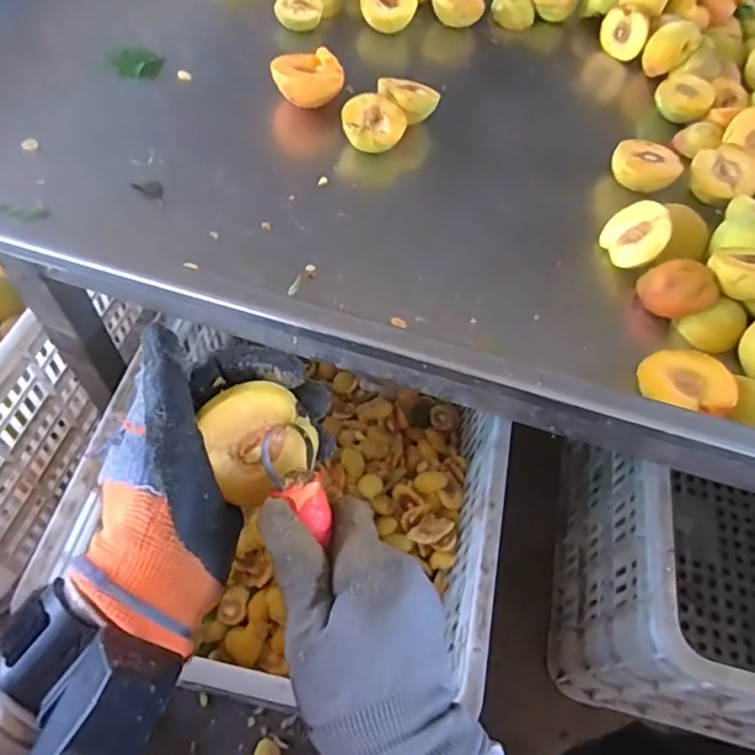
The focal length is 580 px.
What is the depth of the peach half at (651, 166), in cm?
57.1
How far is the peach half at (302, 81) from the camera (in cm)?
58.7
